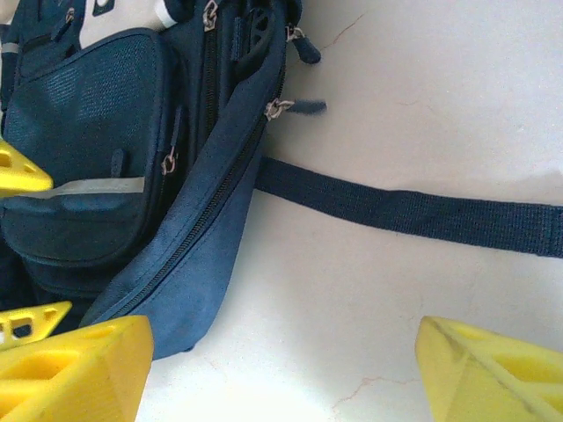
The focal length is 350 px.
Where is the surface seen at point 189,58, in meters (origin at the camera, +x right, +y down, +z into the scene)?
(-0.054, -0.092, 0.207)

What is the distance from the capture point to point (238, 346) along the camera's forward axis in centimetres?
24.8

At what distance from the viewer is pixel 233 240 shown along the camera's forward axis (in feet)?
0.703

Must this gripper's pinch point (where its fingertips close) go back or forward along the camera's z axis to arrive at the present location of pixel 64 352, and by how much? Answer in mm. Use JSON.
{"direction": "back", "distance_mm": 23}

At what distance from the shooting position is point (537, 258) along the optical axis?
160 millimetres

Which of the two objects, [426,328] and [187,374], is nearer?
[426,328]

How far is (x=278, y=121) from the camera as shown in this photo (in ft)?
0.810

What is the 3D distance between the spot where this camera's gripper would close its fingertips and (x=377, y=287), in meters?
0.119

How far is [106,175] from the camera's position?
239 mm

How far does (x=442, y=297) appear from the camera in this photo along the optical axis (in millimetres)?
180

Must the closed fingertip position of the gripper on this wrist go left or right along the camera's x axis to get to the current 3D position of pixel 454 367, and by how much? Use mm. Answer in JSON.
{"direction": "right", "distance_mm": 37}

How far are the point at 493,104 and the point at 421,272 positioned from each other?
3.72 inches

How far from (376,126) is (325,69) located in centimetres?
5.6

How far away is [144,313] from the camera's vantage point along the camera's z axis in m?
0.202

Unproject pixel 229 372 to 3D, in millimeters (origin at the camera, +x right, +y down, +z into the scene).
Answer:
(-37, 118, 251)

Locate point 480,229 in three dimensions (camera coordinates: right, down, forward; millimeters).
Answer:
(101, 9, 172)

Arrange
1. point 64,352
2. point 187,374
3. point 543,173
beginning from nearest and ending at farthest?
point 64,352 < point 543,173 < point 187,374

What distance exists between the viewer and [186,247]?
0.189 metres

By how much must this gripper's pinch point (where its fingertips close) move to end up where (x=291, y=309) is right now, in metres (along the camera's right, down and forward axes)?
(0.006, 0.032, 0.134)

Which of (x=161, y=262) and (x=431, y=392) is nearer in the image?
(x=431, y=392)

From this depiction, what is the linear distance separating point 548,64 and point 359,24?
10.8cm

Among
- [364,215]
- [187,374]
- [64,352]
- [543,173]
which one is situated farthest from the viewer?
[187,374]

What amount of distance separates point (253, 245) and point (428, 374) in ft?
0.560

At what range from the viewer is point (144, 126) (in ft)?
0.727

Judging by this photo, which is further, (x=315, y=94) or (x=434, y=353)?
(x=315, y=94)

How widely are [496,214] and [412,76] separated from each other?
0.090m
